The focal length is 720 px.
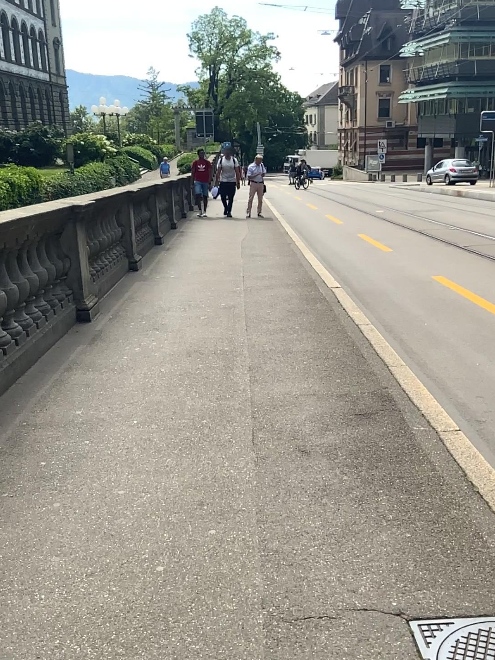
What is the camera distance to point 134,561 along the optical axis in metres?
2.65

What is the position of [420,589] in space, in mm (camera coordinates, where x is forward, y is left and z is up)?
(2461, -592, -890)

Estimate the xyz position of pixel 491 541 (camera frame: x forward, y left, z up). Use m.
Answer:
(2.78, -0.95, -0.82)

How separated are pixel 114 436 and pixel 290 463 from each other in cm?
96

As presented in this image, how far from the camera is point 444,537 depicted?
110 inches

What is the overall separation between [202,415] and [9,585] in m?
1.74

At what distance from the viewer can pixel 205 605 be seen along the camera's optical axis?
2.38 m

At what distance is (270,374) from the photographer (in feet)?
15.8

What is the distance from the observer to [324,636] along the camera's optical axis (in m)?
2.22

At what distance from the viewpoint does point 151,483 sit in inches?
129

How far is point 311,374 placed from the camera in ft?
15.8

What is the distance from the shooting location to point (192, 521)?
9.66ft

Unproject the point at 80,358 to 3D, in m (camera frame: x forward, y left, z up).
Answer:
(4.96, 1.13, -0.19)

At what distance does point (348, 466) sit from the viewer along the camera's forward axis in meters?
3.46

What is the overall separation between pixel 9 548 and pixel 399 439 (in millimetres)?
2009
